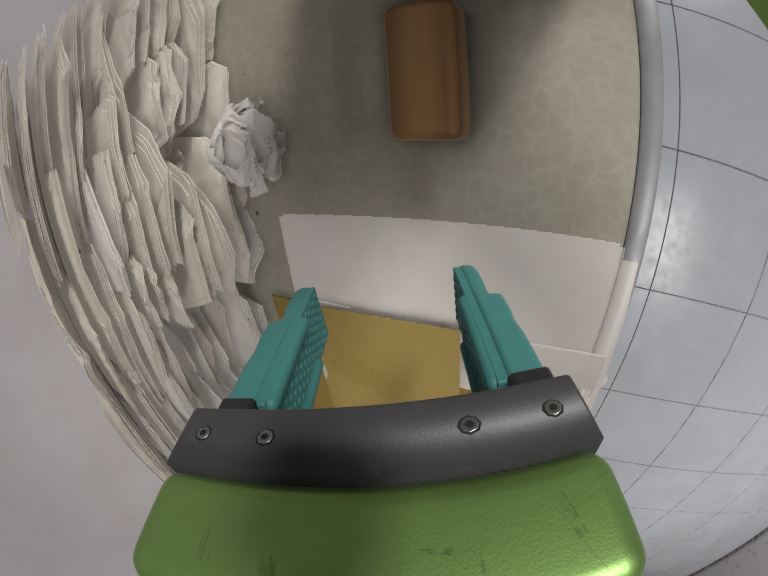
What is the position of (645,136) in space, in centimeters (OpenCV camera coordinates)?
(13.5, -7.8, 11.2)

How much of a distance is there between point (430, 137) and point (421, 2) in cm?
7.5

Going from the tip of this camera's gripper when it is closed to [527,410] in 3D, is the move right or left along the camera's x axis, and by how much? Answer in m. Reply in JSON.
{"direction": "right", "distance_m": 0.027}

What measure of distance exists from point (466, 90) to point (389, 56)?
44 mm

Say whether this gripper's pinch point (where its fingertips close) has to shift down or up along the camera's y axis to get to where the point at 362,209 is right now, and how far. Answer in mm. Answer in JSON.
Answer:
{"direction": "up", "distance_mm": 63}

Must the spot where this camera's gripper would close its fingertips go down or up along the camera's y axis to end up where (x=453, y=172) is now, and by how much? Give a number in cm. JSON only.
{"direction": "up", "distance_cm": 7.6}

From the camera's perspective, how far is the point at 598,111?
0.120 m

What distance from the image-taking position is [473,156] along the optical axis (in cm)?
16.8

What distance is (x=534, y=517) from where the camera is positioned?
3.6 centimetres

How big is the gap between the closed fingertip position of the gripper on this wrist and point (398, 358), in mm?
125

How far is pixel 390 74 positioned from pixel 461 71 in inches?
1.46

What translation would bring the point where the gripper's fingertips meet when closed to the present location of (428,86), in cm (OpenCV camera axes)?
(2.1, -10.7, -1.9)

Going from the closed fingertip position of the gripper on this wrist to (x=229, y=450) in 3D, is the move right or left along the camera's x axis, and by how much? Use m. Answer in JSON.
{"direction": "left", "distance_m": 0.035}

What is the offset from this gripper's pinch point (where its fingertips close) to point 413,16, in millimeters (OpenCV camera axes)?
(13, -143, -35)

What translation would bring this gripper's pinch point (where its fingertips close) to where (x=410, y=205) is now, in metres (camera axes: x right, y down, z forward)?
(0.016, -0.061, 0.049)

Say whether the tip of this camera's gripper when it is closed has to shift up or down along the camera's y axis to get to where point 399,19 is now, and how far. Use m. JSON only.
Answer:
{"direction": "up", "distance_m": 0.144}

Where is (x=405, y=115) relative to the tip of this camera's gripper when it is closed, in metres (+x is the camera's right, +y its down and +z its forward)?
(0.010, -0.096, -0.005)

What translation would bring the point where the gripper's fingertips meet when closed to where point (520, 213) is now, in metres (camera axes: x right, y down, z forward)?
(0.078, -0.050, 0.016)

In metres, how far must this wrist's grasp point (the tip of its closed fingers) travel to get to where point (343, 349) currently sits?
0.159

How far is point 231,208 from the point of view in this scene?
0.263 meters
